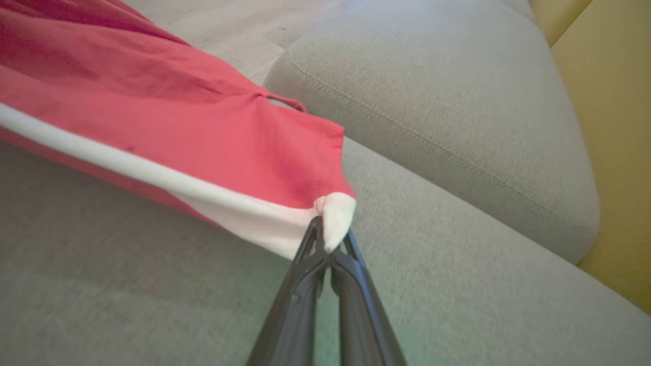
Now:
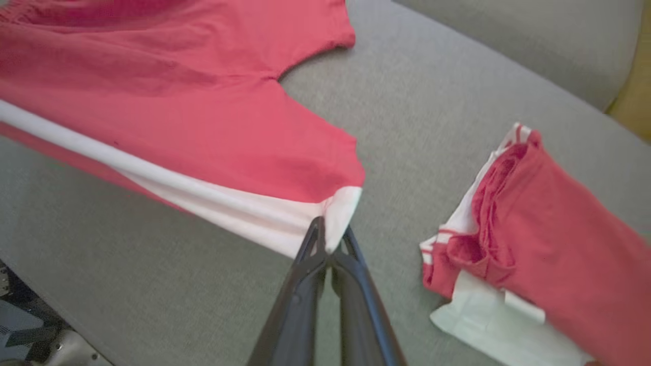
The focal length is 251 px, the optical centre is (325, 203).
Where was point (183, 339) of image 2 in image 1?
out of view
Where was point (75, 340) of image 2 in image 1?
out of view
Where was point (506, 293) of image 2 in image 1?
out of view
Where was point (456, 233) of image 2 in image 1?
out of view
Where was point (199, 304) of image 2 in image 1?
out of view
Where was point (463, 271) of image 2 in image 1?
out of view
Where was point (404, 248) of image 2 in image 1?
out of view
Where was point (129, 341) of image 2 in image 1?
out of view
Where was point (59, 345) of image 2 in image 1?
out of view
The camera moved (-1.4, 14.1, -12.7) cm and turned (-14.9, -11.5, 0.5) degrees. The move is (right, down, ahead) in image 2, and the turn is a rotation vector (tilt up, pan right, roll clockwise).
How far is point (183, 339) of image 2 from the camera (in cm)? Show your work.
Same point in image 1: out of view, so can't triangulate
Estimated depth ≈ 19.8 cm
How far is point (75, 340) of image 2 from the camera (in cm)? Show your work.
Same point in image 1: out of view, so can't triangulate
Estimated depth ≈ 19.8 cm
